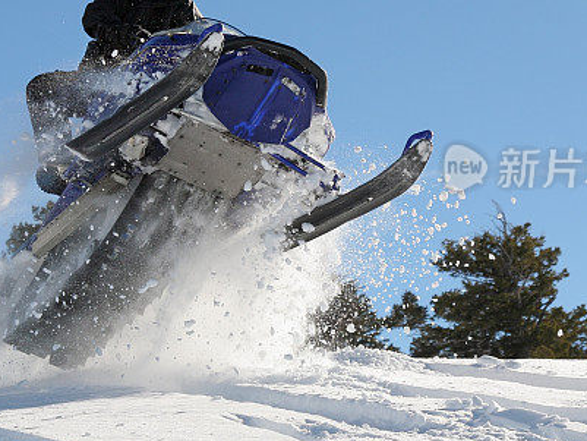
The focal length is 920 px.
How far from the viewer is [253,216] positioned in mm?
6393

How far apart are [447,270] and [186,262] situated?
50.6 feet

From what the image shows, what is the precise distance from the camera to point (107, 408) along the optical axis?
4.63m

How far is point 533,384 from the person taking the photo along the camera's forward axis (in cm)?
644

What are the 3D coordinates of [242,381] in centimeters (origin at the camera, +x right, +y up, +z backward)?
(-32, -98, -565)

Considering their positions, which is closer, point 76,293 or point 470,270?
point 76,293

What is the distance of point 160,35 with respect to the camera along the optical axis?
6.15 m

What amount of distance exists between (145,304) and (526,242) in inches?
666

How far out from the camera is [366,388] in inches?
219

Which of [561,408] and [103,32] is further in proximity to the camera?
[103,32]

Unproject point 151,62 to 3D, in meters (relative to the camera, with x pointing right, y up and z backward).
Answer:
(-0.93, 1.04, -5.97)

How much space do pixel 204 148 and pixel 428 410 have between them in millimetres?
2148

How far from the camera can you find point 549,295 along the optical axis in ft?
70.7

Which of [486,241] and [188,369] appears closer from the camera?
[188,369]

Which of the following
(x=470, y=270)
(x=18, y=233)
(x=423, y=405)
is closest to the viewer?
(x=423, y=405)

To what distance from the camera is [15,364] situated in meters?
7.33

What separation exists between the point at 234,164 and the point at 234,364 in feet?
4.50

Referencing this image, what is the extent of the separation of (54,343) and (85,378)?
0.51 meters

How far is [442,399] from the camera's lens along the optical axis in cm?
534

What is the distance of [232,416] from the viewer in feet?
14.9

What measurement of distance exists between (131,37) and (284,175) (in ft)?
5.50

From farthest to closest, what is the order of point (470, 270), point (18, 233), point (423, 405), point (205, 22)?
point (470, 270) → point (18, 233) → point (205, 22) → point (423, 405)

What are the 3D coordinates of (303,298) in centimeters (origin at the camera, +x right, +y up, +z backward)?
(7, -58, -706)
